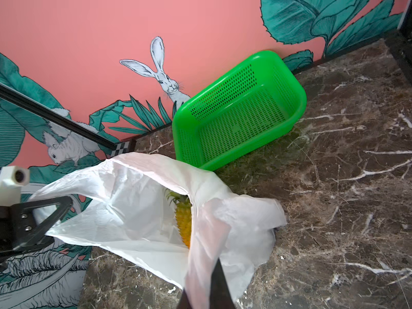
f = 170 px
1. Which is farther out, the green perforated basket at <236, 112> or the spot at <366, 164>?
the green perforated basket at <236, 112>
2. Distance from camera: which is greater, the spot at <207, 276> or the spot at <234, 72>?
the spot at <234, 72>
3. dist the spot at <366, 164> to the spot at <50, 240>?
25 in
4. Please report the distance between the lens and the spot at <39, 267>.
24 in
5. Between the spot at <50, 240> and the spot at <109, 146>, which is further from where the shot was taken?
the spot at <109, 146>
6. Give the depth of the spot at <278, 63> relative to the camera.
19 in
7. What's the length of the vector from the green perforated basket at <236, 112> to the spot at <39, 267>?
35 in
